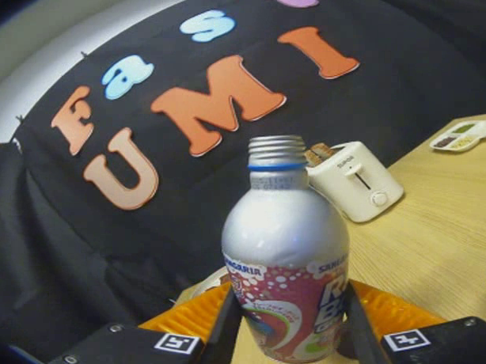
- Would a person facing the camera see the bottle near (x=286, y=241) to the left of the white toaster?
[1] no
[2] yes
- 1
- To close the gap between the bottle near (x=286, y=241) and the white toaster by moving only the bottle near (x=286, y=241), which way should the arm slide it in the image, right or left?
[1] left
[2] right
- 2
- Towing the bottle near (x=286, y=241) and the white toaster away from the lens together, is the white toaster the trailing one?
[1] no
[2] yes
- 1
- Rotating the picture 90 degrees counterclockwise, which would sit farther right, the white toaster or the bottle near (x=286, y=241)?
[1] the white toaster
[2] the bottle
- 2
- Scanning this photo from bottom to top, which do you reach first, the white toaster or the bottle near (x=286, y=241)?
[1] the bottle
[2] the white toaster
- 1
